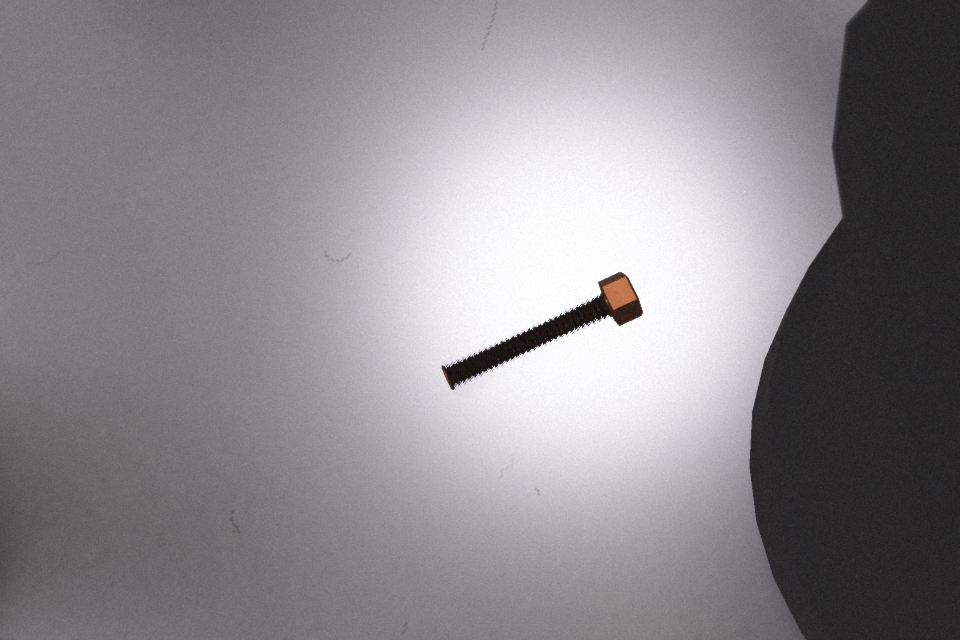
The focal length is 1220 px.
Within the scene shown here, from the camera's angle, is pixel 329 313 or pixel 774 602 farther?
pixel 329 313

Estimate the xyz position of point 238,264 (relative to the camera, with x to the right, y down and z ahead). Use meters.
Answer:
(-0.045, -0.010, 0.229)

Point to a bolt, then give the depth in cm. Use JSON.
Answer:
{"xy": [608, 304], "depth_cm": 21.3}

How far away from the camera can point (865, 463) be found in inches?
6.83

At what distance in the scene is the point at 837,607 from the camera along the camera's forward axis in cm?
17.1

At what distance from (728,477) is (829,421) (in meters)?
0.037

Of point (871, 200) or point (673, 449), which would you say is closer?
point (871, 200)

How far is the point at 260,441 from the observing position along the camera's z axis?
221 mm

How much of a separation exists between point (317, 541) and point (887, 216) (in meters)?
0.133

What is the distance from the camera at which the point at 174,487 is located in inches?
8.68

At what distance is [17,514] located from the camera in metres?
0.223

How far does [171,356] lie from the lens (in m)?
0.226

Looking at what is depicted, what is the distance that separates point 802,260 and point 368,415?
0.082 m

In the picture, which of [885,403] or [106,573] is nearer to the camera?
[885,403]

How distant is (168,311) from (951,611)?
0.471 feet

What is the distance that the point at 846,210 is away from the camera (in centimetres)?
12.1

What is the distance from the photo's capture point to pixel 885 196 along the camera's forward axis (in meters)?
0.108

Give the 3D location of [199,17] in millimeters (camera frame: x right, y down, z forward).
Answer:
(-56, -60, 243)
